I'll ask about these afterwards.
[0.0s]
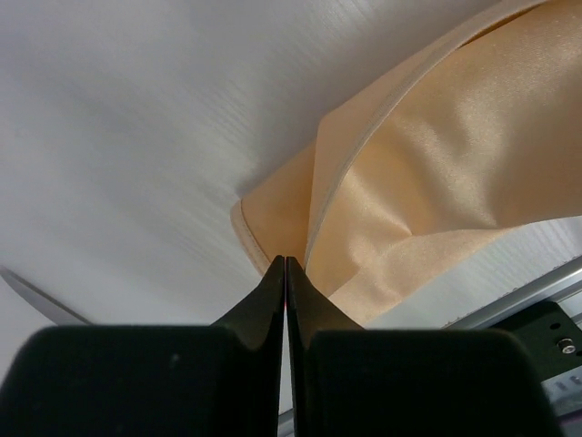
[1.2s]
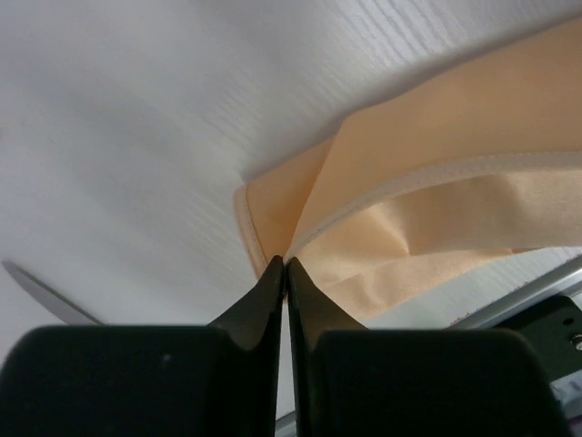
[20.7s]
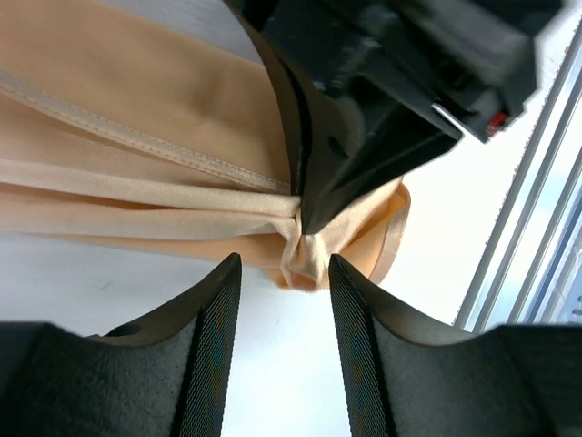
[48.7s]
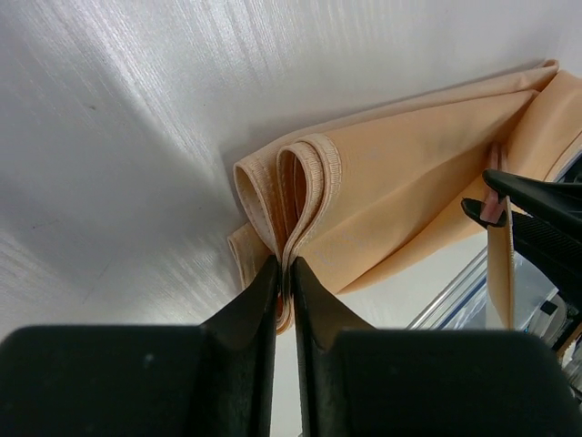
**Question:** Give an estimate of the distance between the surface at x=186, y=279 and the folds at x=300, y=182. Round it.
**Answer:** Approx. 6 cm.

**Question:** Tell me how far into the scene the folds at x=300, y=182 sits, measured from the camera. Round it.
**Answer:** Approx. 14 cm.

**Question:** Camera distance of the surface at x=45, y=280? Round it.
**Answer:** Approx. 11 cm.

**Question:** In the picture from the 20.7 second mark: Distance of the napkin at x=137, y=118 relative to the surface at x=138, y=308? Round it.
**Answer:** Approx. 9 cm.

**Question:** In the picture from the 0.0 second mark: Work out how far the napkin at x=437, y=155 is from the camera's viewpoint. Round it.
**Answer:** Approx. 16 cm.

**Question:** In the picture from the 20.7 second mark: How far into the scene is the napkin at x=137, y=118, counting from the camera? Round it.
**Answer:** Approx. 16 cm.

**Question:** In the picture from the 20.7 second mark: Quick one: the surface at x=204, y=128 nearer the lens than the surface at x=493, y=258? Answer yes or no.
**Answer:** Yes.

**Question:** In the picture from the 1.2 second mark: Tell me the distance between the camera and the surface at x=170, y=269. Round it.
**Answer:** Approx. 22 cm.

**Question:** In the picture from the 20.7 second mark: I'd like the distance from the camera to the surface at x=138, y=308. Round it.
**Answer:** Approx. 18 cm.

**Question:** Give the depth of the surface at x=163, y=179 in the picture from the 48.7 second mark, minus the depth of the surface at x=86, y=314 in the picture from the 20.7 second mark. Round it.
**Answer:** -5 cm.

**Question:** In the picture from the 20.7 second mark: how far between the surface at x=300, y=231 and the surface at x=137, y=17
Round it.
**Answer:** Approx. 11 cm.

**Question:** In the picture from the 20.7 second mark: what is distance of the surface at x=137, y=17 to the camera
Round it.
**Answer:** Approx. 15 cm.

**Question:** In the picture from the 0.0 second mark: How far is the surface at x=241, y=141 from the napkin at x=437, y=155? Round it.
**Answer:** Approx. 9 cm.

